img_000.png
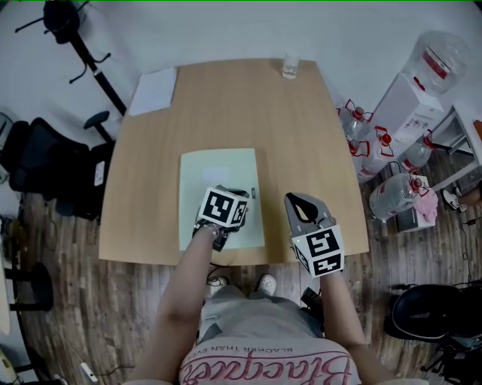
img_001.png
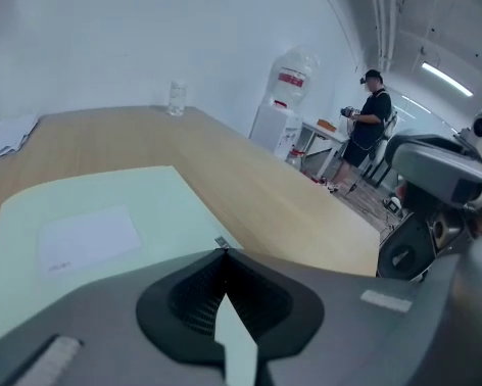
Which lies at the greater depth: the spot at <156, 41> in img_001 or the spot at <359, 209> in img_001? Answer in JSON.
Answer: {"result": "spot at <359, 209> in img_001"}
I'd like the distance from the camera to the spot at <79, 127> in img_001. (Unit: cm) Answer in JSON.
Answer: {"result_cm": 29.6}
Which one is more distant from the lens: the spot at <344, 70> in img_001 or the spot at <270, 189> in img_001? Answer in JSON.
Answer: {"result": "spot at <344, 70> in img_001"}
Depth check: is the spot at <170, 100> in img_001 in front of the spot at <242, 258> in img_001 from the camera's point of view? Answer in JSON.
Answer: {"result": false}
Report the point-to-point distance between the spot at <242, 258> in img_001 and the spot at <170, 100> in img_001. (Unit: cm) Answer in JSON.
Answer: {"result_cm": 66.9}
